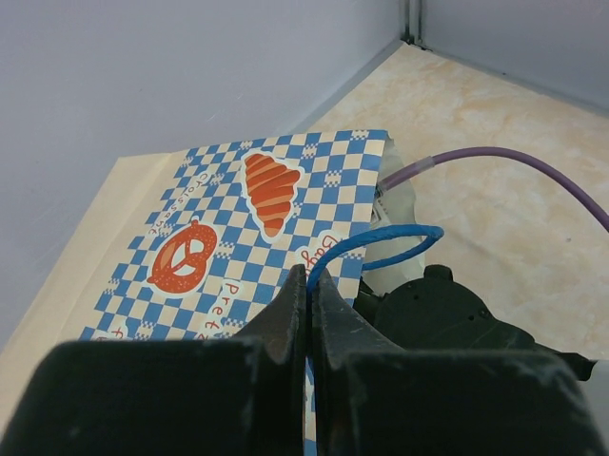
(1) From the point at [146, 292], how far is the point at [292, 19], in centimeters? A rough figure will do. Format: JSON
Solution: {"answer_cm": 38}
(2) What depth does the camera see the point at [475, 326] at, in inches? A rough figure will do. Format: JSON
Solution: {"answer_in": 7}
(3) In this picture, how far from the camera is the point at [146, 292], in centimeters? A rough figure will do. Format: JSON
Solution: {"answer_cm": 27}
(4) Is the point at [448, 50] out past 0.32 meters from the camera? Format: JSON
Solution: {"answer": true}
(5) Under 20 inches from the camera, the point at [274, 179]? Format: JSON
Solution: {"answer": true}
